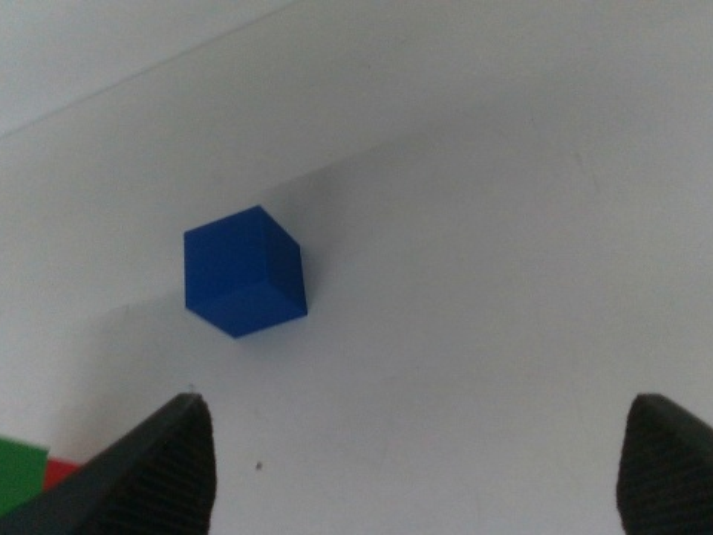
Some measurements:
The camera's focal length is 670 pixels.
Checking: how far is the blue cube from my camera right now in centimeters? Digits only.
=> 37.1
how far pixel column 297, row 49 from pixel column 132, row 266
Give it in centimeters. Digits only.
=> 20.5
